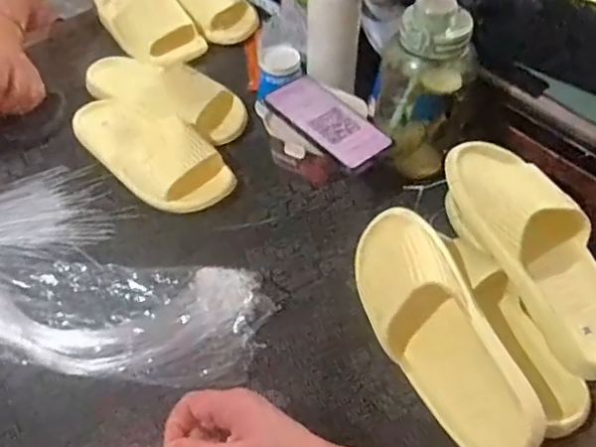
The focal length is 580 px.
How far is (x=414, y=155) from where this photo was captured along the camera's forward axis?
0.725 metres

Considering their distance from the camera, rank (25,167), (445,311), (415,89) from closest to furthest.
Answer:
(445,311) < (415,89) < (25,167)

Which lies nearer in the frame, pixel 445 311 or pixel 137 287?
pixel 445 311

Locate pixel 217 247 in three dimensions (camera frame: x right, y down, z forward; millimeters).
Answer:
(-94, 28, 670)

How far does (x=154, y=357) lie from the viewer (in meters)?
0.557

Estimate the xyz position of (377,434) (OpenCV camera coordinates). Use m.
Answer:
(0.075, 0.198, 0.543)

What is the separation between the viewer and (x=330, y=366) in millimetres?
571

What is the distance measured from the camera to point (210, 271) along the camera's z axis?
0.614 meters

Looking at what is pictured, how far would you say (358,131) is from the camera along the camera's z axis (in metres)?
0.678

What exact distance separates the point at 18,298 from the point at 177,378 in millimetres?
199

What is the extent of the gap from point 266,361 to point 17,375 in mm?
242

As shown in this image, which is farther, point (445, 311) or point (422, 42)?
point (422, 42)

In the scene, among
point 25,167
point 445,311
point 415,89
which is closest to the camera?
point 445,311

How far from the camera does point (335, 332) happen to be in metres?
0.584

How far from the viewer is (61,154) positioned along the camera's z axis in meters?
0.757

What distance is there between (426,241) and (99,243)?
374mm

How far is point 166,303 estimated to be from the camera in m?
0.588

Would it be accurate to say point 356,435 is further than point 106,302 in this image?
No

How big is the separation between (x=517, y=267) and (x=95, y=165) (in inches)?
20.50

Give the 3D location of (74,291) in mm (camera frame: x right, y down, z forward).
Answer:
(-239, 73, 620)

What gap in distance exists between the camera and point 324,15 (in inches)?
26.88

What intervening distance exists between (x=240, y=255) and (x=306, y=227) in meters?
0.083

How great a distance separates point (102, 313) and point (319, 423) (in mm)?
251
